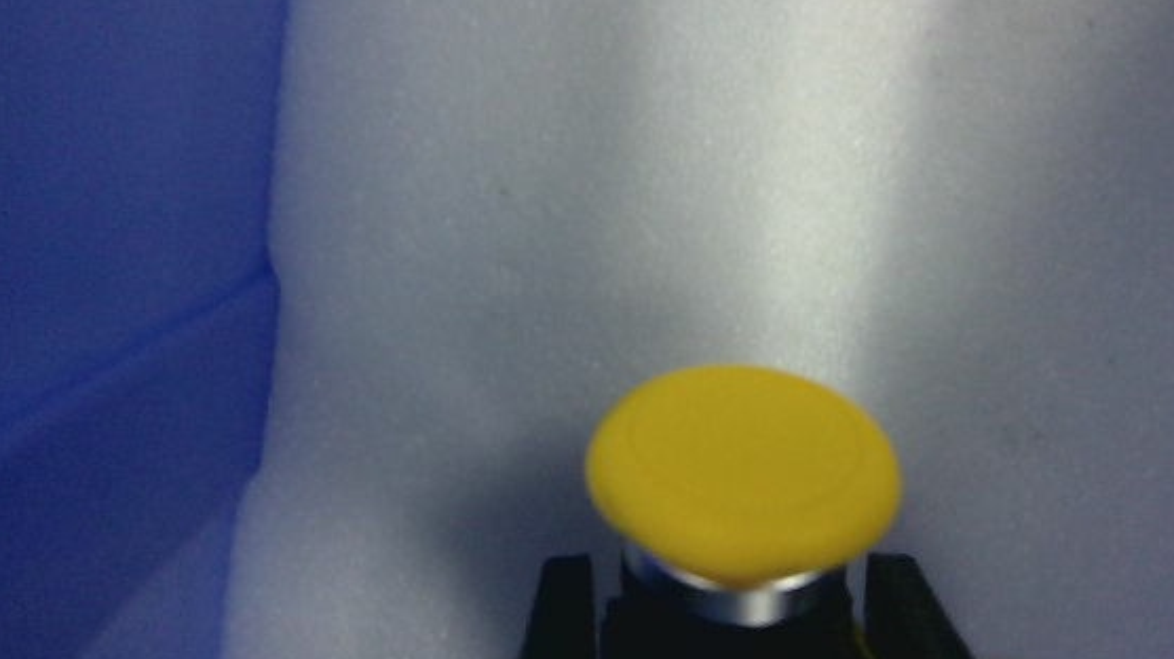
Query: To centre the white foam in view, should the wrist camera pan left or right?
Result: right
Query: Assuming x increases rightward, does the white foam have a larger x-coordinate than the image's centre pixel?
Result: yes
